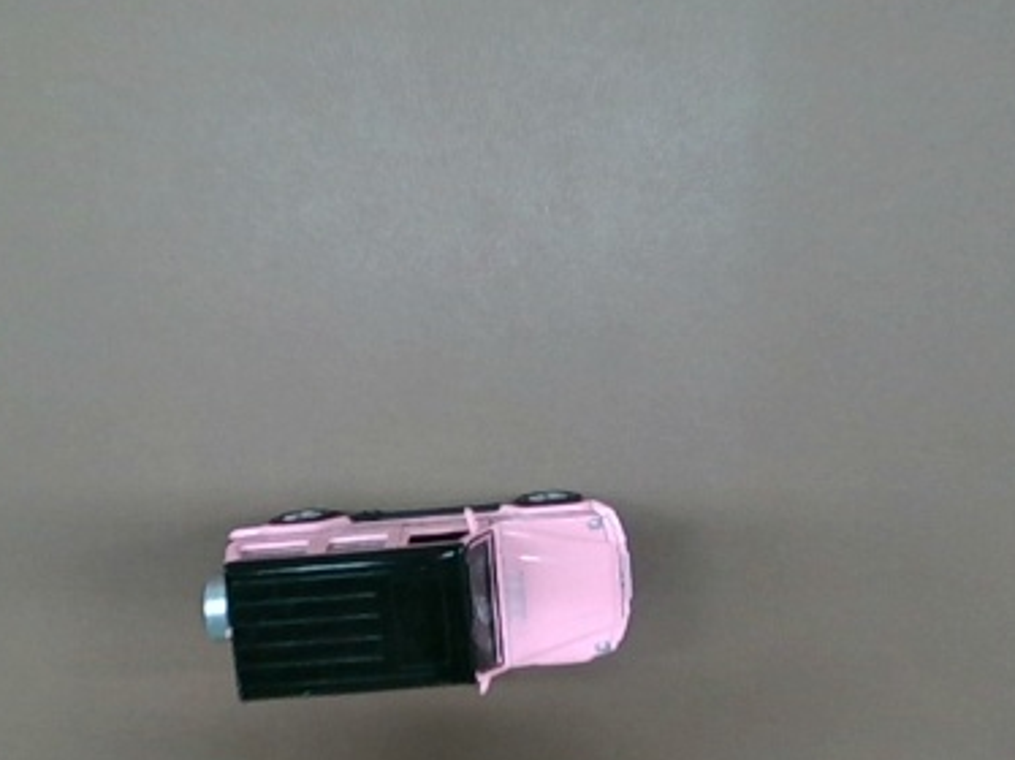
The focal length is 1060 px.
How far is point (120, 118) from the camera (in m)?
0.33
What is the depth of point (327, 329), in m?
0.34
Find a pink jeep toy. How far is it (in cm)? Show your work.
Location: (438, 595)
Edge pixels: (204, 613), (629, 583)
Size in the image = √((629 - 204)² + (613 - 583)²) = 426 px
True size ≈ 13.1 cm
Distance = focal length · true size / size in the image = 1060 · 13.1 / 426 = 32.6 cm
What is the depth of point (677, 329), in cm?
33.8
